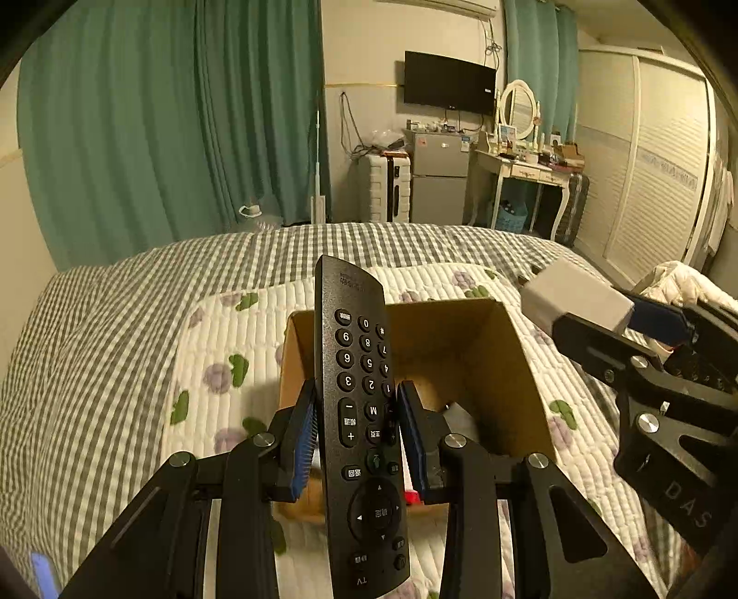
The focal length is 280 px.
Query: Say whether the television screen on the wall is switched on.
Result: No, it's dark.
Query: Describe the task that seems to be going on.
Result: Grippers seem to be moving a remote control and a small pale block into or out of an open cardboard box on a bed.
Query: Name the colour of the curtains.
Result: Teal green.
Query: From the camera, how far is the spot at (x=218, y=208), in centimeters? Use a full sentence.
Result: The spot at (x=218, y=208) sits 197.9 centimeters from the camera.
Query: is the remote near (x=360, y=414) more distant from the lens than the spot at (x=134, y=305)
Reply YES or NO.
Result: NO
